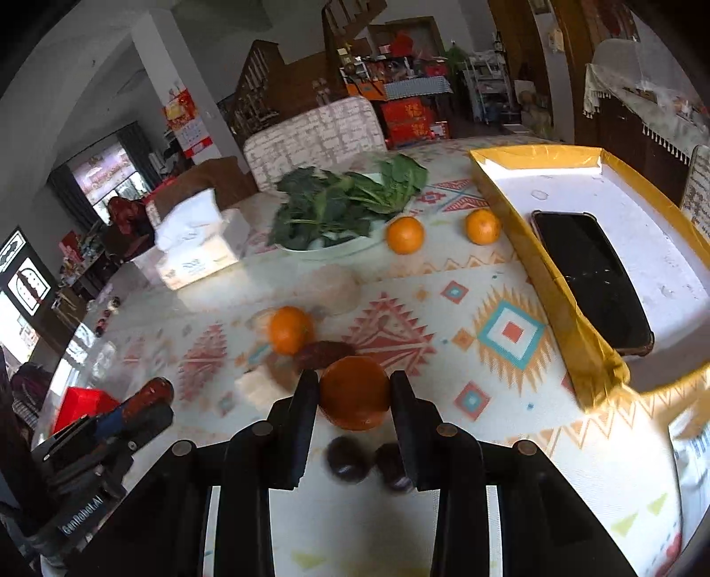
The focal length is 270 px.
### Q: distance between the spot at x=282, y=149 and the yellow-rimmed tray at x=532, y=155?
Around 671 mm.

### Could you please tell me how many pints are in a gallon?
Eight pints

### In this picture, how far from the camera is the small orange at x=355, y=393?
Around 110 mm.

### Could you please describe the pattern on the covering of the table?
It has colourful geometric designs, including diamonds, triangles and zigzags.

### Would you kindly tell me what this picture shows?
A gripper holds an orange fruit above a patterned dining table with leafy greens, more orange fruits, a tissue box and a phone in a tray, in a home interior.

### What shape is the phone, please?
The phone is a flat rectangle with rounded corners.

